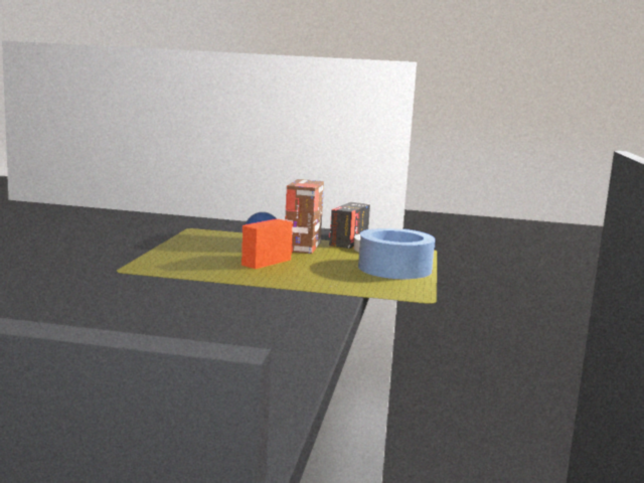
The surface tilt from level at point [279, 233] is 90 deg.
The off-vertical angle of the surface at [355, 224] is 0 deg.
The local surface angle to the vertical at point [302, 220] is 0 deg.
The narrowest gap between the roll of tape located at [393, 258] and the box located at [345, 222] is 7.1 centimeters.
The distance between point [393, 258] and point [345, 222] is 17.6 centimeters.
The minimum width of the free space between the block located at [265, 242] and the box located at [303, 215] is 3.4 centimeters.
